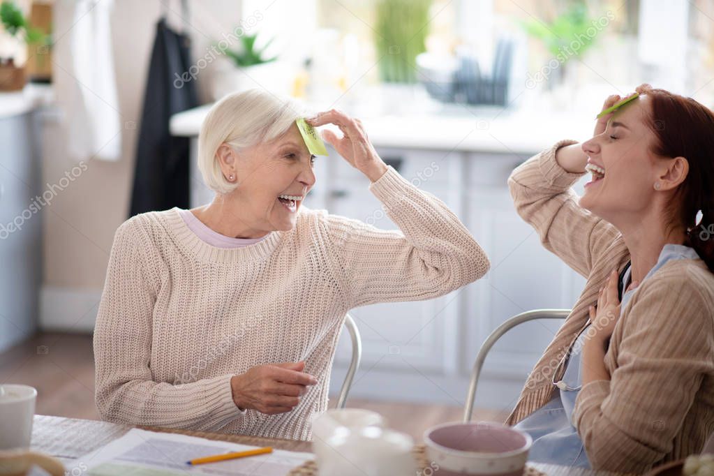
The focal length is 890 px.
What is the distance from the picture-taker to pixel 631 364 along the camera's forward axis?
1.33 m

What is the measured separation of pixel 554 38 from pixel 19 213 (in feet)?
7.48

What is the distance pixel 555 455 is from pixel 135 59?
2765 millimetres

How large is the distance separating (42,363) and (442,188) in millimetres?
1726

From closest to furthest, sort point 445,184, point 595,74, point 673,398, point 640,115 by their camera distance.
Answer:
point 673,398, point 640,115, point 445,184, point 595,74

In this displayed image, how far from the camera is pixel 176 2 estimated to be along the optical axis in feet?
11.8

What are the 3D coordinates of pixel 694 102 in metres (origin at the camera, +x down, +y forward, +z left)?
(-0.23, 1.53, -0.58)

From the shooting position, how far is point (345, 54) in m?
3.74

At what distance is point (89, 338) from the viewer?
3.81 m

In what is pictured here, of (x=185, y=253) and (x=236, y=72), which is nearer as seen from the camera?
(x=185, y=253)

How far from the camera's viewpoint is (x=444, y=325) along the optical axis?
3.10m

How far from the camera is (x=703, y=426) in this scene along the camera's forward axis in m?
1.42

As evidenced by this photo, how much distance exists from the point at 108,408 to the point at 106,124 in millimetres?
2181

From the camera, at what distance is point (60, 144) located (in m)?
3.75

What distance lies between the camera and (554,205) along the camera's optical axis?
6.12 ft

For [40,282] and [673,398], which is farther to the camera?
[40,282]

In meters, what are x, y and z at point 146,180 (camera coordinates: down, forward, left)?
(-0.22, 3.42, 0.81)

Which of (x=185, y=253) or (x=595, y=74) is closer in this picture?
(x=185, y=253)

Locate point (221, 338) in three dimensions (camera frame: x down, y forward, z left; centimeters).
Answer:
(19, 166, 25)

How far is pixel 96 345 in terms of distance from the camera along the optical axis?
1.62 meters

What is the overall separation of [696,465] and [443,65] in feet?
9.30

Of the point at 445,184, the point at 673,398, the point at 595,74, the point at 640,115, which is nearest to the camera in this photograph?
the point at 673,398

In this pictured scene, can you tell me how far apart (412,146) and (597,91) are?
3.16 feet
